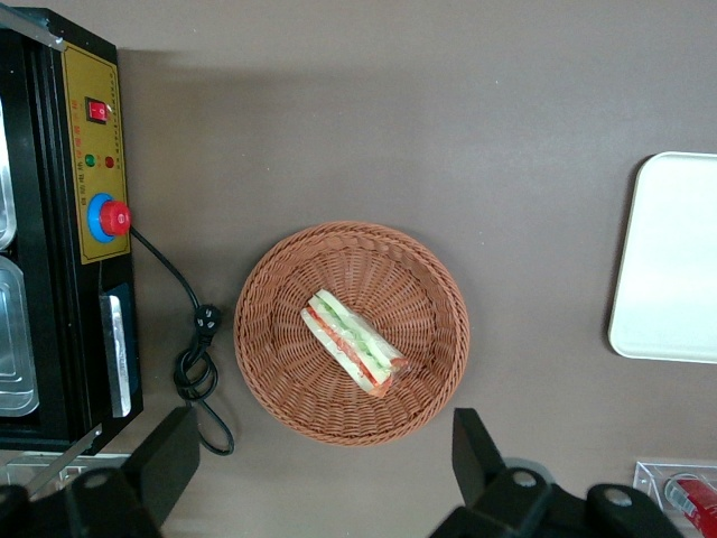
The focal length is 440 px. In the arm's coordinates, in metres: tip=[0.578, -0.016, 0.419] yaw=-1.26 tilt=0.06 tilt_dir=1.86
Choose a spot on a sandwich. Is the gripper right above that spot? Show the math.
Sandwich: pixel (353, 342)
Spot straight below the gripper: (367, 264)
Offset right in the image ≈ -0.014 m
Offset up in the image ≈ -0.080 m
Image right, in the arm's axes = (cos(yaw), sin(yaw)) = (cos(-1.26), sin(-1.26)) = (0.306, -0.952)
Image up, in the arm's axes = (-sin(yaw), cos(yaw)) = (0.952, 0.306)
Move = offset right × image right + offset up × image up = -0.014 × (0.306, -0.952) + (-0.080) × (0.952, 0.306) = (-0.080, -0.011) m
Goal = tip + move = (0.578, -0.016) + (-0.080, -0.011) = (0.498, -0.027) m
Length of the move = √((-0.080)² + (-0.011)²) = 0.081 m
Lined up (within 0.02 m)? 0.081 ≥ 0.02, so no
